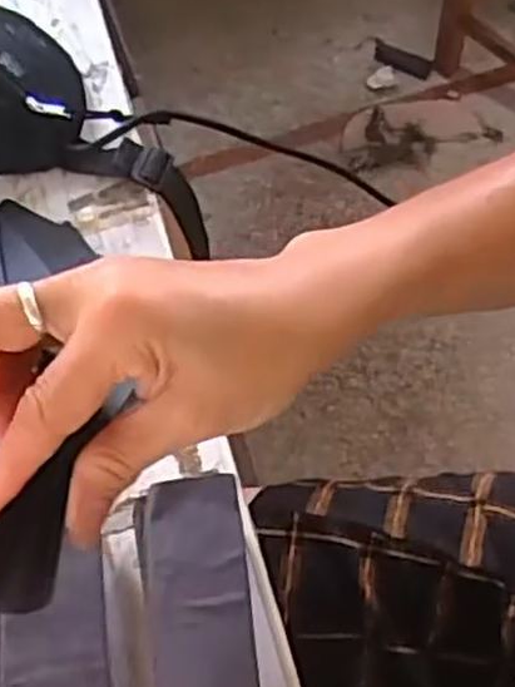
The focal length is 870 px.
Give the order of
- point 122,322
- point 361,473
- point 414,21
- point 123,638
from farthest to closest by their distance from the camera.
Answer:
1. point 414,21
2. point 361,473
3. point 123,638
4. point 122,322

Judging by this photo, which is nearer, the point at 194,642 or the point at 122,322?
the point at 122,322

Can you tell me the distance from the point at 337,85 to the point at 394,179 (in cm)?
25.8

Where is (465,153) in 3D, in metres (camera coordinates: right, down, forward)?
(0.363, -0.331, 1.471)

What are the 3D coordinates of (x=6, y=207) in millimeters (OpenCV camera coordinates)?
(-160, -89, 577)

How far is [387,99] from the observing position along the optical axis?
1528 millimetres

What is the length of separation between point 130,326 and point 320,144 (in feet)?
4.397

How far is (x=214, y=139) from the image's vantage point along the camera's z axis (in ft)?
5.034

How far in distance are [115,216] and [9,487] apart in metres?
0.303

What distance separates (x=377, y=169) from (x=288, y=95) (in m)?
0.263

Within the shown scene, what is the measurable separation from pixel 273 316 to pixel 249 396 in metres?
0.029

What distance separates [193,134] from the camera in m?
1.522

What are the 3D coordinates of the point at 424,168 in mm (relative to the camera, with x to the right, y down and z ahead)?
(286, -300, 1455)

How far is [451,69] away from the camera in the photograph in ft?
5.122

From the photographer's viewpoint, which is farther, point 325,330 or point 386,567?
point 386,567

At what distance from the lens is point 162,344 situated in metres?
0.283

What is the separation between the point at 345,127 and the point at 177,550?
4.079 ft

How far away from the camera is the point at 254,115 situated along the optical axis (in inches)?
62.24

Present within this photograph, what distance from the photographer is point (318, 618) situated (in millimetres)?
553

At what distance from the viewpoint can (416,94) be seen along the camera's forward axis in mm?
1539

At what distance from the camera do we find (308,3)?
1.698m

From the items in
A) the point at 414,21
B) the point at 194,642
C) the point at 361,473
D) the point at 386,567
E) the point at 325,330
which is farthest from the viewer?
the point at 414,21
